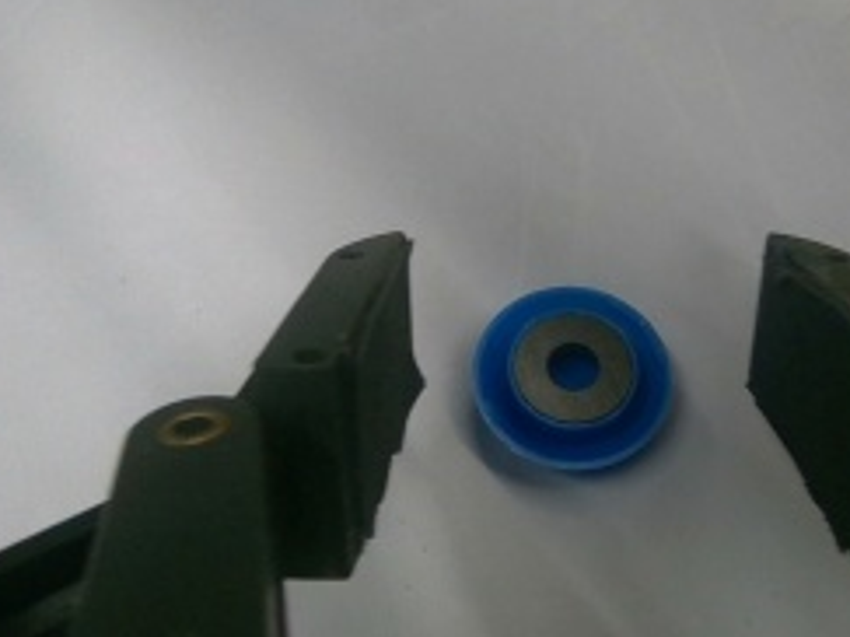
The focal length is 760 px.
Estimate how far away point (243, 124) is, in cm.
14.8
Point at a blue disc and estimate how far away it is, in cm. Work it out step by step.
Pixel: (571, 383)
Edge pixels: (473, 379), (669, 379)
Apparent size = 669 - 473 = 196 px
Actual size ~ 2.9 cm
Distance from the camera = focal length * actual size / apparent size = 760 * 2.9 / 196 = 11.2 cm
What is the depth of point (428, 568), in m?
0.105
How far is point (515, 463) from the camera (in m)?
0.113
